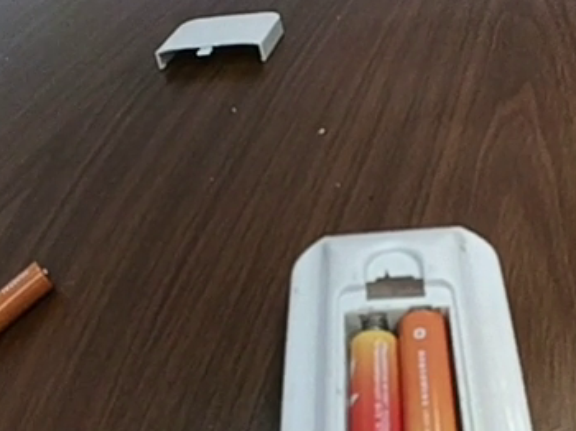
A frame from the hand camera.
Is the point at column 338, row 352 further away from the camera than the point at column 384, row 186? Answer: No.
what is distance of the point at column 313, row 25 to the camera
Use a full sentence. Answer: Along the camera's viewing axis, the point at column 313, row 25 is 26.6 centimeters out.
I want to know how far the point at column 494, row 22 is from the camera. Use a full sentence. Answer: The point at column 494, row 22 lies at roughly 24.1 centimeters from the camera.
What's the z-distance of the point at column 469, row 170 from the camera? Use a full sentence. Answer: In camera coordinates, the point at column 469, row 170 has a depth of 16.7 centimeters.
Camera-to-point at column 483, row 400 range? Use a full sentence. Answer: The distance from the camera to the point at column 483, row 400 is 9.2 centimeters.
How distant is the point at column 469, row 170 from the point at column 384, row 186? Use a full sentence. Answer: The estimated distance from the point at column 469, row 170 to the point at column 384, row 186 is 2.8 centimeters.
